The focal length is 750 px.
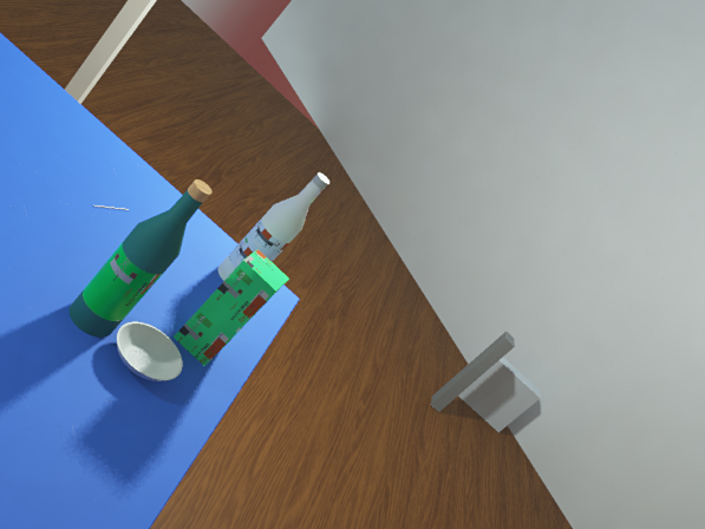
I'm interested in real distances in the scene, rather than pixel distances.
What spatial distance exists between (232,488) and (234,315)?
1302 millimetres

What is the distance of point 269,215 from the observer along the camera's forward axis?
1.516 meters

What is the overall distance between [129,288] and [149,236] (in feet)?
0.302

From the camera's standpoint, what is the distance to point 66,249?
1293mm

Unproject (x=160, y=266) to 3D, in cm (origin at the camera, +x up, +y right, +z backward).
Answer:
(-0.3, -28.7, -113.3)

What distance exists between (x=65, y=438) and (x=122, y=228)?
1.749ft

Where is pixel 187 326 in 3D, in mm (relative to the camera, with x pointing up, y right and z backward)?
(-107, -286, -1309)

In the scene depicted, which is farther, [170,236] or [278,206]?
[278,206]

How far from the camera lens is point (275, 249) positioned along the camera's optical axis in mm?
1535

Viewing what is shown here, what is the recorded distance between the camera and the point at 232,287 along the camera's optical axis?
1267 mm

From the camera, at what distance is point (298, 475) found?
105.46 inches

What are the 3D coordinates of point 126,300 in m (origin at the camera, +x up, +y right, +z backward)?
(-0.055, -0.343, -1.158)

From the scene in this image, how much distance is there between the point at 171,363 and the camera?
1.244 meters

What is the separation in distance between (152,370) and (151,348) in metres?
0.045

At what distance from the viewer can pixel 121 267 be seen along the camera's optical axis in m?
1.131

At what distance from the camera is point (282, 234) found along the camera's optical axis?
151.4 cm

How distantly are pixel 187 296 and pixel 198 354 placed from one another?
15.9cm

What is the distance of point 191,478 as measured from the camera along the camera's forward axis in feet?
7.610

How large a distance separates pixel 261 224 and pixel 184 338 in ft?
1.028
